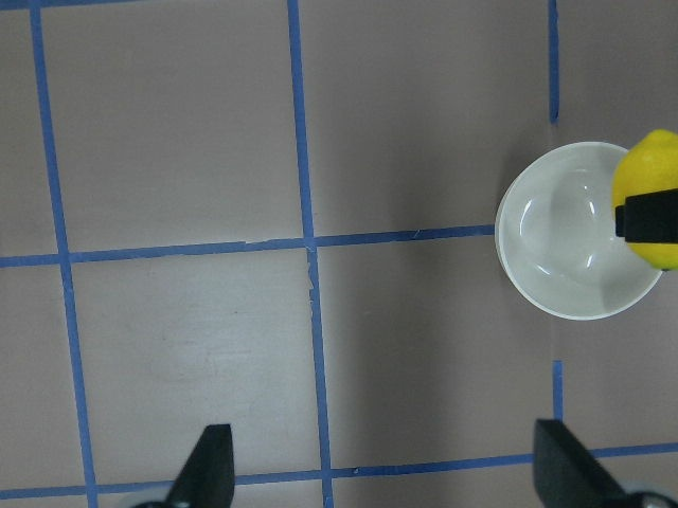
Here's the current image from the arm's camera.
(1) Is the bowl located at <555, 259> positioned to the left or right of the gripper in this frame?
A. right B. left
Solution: A.
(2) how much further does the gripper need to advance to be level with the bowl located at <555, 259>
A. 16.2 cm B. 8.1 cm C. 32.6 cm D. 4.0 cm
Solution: C.
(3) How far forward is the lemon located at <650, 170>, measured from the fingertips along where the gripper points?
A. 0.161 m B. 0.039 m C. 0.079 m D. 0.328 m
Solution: A.
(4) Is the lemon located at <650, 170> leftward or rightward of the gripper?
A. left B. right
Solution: B.
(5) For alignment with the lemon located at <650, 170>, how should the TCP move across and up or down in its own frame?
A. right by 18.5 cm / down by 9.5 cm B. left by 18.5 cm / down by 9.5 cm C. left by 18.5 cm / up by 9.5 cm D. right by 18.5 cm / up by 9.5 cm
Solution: D.
